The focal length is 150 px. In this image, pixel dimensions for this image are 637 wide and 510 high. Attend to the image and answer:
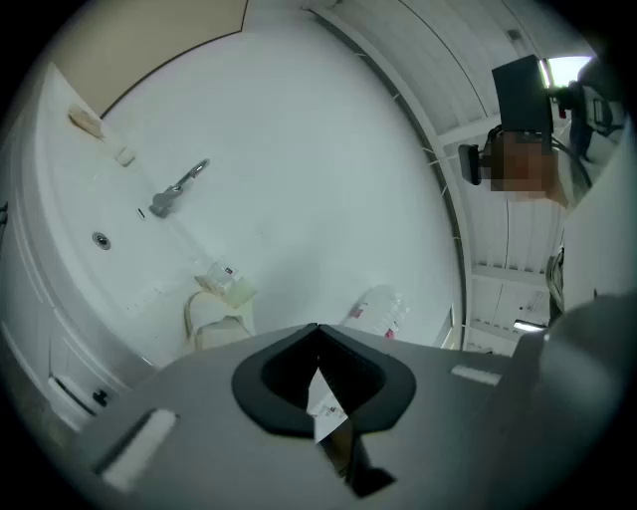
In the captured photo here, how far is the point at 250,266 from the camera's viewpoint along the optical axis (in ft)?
1.834

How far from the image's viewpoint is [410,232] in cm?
99.5

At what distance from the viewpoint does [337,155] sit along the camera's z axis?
690mm

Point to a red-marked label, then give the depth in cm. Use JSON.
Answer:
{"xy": [378, 311], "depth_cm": 67.5}

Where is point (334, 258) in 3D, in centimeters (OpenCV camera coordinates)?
(7.7, 2.6, 72.6)

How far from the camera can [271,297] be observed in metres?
0.603

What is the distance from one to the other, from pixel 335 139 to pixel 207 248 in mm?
789

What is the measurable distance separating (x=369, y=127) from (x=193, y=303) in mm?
1210

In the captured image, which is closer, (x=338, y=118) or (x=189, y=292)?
(x=189, y=292)

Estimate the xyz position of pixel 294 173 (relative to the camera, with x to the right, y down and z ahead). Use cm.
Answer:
(-10.8, -34.5, 60.5)

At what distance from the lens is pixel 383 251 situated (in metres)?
0.874

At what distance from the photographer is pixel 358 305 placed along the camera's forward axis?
821mm

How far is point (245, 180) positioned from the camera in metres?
0.523

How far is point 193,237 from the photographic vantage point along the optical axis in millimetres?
455

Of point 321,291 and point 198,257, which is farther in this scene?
point 321,291

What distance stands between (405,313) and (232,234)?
2.844ft

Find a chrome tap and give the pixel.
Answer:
[178, 186]

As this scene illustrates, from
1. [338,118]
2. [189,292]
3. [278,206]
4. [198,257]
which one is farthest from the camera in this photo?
[338,118]

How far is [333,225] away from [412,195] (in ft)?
2.486
